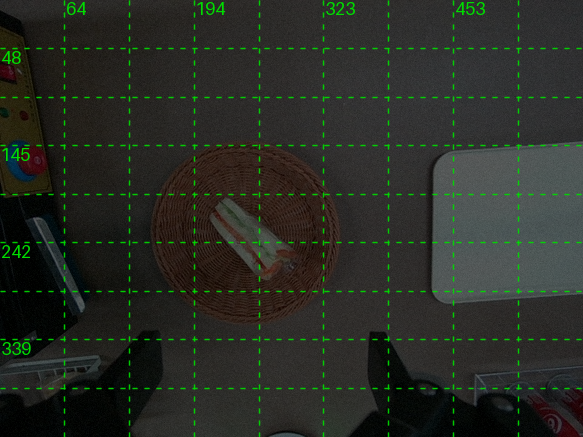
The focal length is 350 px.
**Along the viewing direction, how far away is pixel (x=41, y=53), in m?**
0.540

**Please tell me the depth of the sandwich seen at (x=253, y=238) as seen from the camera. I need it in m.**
0.507

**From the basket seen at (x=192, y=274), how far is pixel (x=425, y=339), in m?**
0.435

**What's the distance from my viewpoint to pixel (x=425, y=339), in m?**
0.647

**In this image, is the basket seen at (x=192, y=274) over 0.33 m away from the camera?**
Yes

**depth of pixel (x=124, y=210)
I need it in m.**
0.594

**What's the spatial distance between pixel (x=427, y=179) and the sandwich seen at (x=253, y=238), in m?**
0.303

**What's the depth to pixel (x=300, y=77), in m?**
0.547

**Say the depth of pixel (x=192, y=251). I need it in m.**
0.596

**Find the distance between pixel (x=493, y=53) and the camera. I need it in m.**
0.539

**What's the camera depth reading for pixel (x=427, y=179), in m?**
0.581

